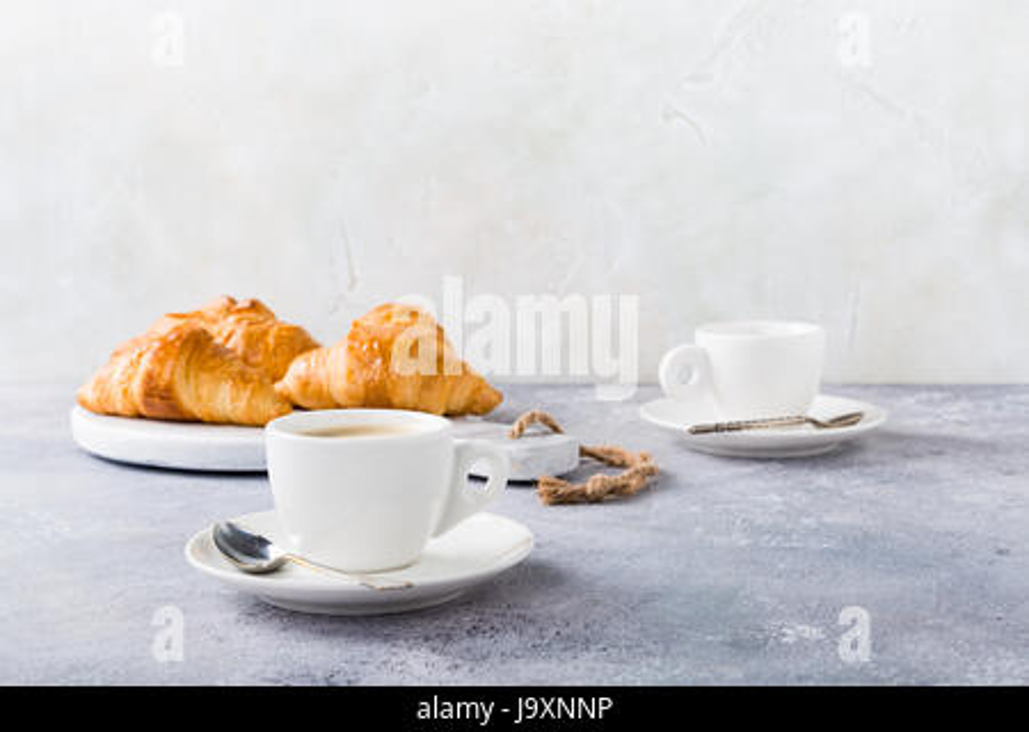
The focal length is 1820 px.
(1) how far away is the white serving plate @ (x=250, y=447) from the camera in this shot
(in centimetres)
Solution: About 97.3 centimetres.
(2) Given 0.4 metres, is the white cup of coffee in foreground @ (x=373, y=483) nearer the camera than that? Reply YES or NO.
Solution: NO.
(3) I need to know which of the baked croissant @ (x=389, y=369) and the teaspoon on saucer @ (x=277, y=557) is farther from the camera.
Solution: The baked croissant.
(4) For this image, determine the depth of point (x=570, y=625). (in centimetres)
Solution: About 72.9 centimetres.
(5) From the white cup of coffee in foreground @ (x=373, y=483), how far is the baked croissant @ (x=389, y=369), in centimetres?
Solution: About 29.8 centimetres.
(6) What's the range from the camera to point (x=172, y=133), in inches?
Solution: About 51.7 inches.
